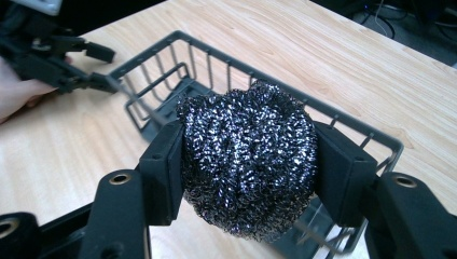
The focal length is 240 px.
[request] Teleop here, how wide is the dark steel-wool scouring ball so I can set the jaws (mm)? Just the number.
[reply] 49
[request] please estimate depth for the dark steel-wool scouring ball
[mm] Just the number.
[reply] 82
